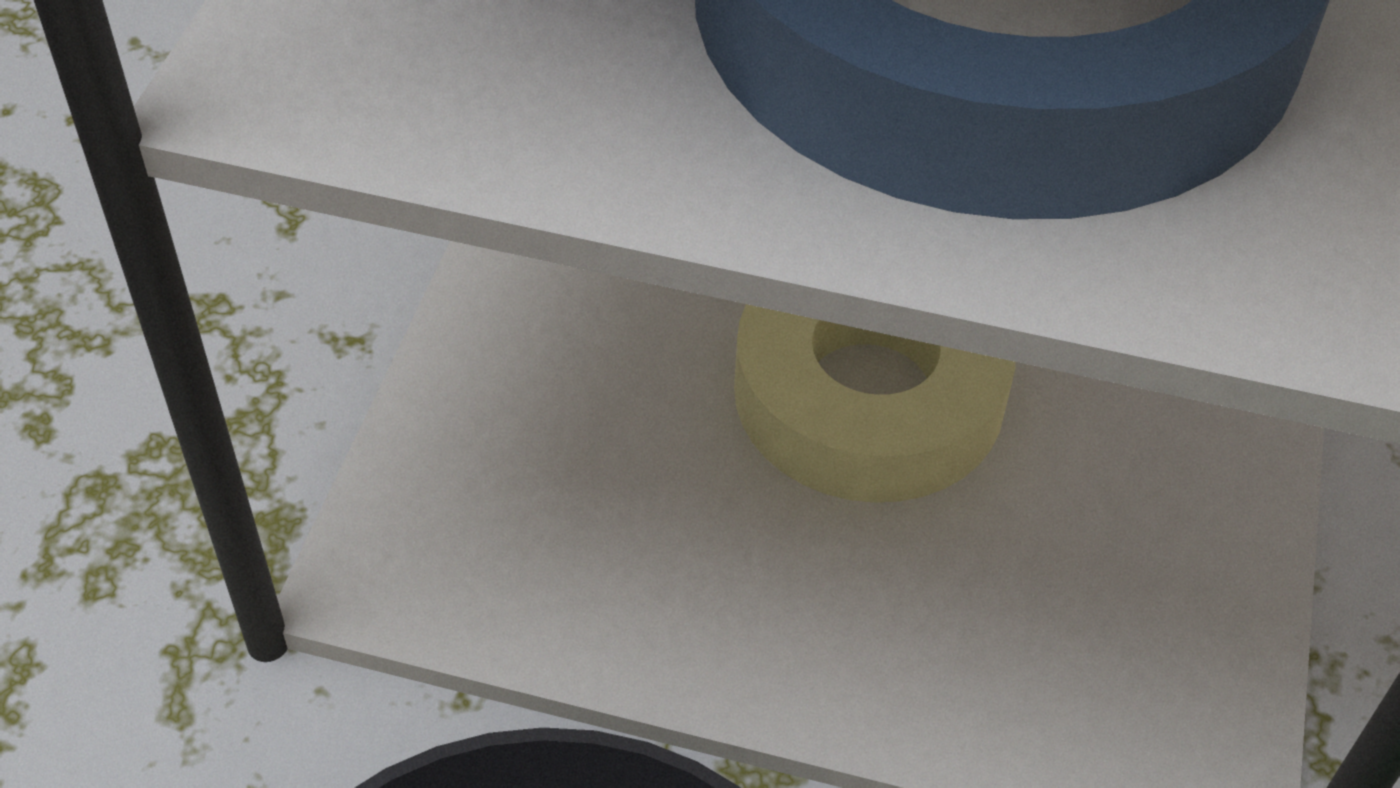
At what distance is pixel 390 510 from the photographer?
44.6cm

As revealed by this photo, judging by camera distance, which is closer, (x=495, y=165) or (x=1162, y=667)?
(x=495, y=165)

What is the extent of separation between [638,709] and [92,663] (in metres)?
0.128

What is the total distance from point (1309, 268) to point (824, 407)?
0.168 metres

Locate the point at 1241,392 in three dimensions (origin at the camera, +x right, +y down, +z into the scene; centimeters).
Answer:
(8.2, 0.0, 28.0)

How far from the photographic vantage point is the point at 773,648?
42.5 cm

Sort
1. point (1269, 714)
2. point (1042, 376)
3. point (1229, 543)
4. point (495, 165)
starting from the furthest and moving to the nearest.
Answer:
point (1042, 376) → point (1229, 543) → point (1269, 714) → point (495, 165)

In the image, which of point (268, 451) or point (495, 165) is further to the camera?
point (268, 451)

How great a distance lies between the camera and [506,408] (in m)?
0.466

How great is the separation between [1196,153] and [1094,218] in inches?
0.74

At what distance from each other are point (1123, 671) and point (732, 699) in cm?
9.0

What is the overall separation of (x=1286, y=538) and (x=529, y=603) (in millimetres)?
184

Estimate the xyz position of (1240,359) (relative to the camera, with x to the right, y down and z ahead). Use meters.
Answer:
(0.082, -0.005, 0.280)

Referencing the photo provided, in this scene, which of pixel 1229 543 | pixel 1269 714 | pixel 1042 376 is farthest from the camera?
pixel 1042 376

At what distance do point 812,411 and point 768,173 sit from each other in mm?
148

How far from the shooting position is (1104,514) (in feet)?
1.477

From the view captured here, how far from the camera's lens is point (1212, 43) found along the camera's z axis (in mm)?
289

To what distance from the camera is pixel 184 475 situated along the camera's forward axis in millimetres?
460

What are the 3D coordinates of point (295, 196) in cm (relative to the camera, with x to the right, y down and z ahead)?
(-6.7, -3.3, 30.3)

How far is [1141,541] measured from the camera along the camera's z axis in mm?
445

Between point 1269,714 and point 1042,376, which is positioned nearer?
point 1269,714

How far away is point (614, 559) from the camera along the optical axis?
43.9cm

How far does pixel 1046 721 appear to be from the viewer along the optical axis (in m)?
0.414
